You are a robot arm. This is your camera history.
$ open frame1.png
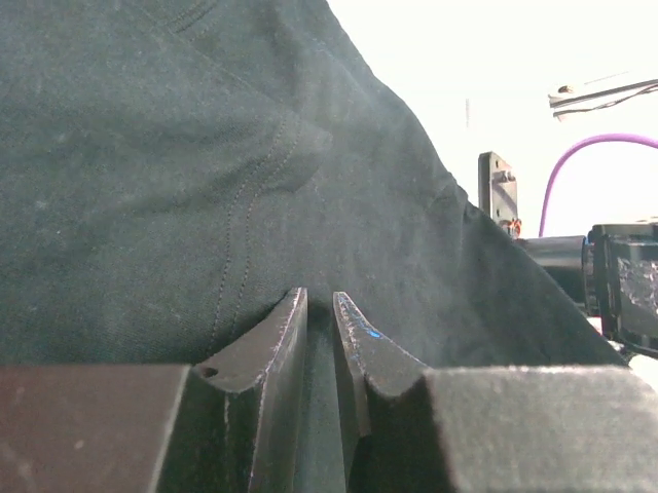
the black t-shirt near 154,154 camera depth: 10.8 centimetres.
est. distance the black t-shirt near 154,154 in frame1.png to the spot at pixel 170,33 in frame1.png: 4.1 centimetres.
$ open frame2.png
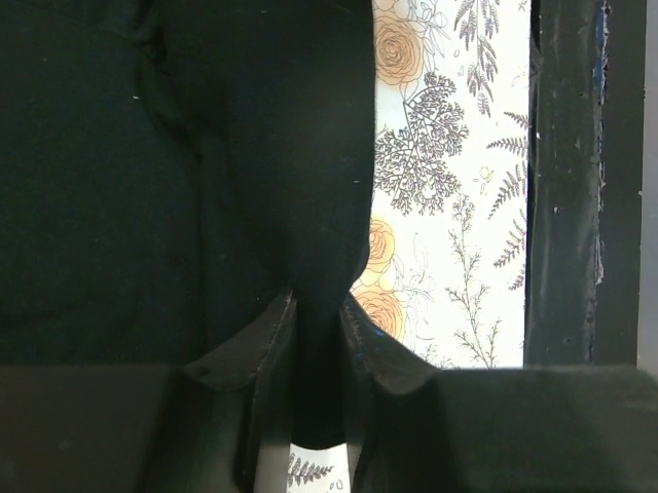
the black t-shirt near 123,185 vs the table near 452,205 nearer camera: The black t-shirt.
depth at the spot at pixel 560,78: 27.5 centimetres.
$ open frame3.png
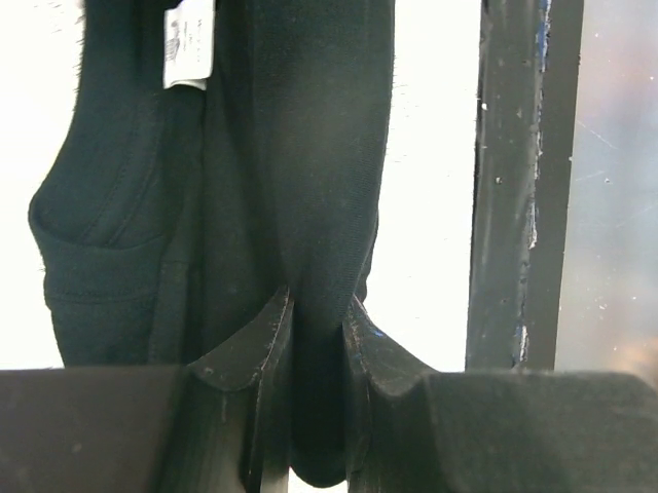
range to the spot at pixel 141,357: 15.0 centimetres.
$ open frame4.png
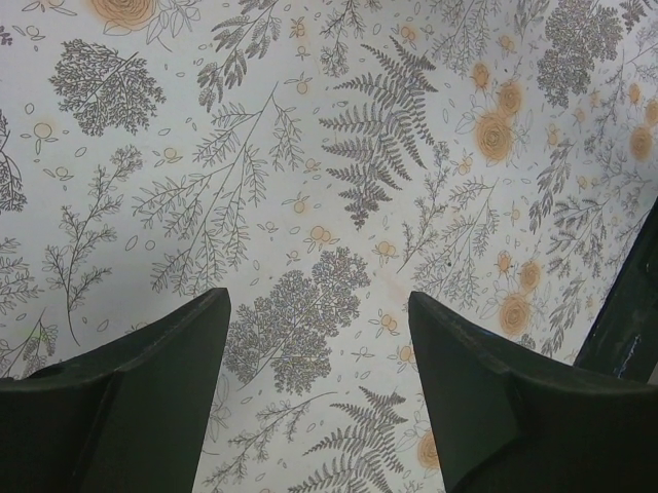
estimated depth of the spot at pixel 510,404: 6.9 centimetres.
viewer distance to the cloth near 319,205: 30.9 centimetres.
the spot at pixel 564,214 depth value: 41.3 centimetres.
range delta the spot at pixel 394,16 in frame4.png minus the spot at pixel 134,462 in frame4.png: 24.7 centimetres.
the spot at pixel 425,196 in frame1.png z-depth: 23.1 centimetres.
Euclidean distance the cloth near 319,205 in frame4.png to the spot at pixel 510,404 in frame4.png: 24.9 centimetres.
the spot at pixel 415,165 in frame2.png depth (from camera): 22.1 centimetres.
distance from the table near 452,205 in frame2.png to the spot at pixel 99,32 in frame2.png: 18.9 centimetres.
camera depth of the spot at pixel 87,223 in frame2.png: 15.4 centimetres.
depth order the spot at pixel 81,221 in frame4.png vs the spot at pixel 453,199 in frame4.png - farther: The spot at pixel 453,199 in frame4.png.
